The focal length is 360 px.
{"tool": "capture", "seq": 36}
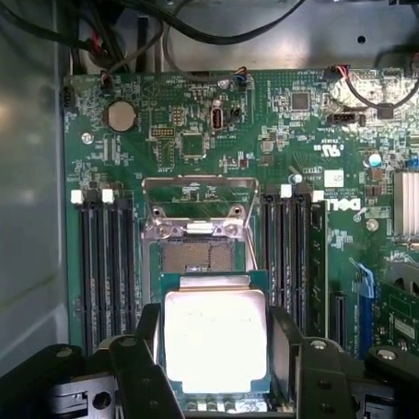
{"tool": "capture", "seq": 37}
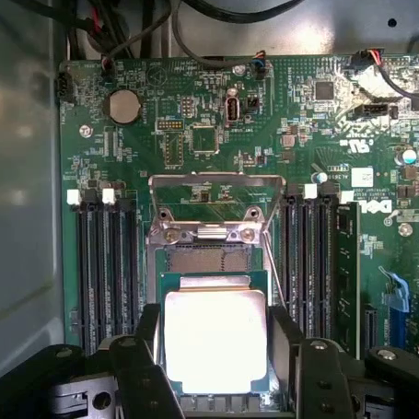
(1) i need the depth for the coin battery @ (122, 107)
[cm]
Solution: 21.8
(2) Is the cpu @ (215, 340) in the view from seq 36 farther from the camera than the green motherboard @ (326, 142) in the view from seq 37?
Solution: No.
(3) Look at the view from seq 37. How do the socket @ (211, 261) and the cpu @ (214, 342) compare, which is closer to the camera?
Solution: cpu
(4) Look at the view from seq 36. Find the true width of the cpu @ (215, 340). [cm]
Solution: 3.8
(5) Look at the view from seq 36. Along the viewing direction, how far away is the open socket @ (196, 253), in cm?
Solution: 24.9
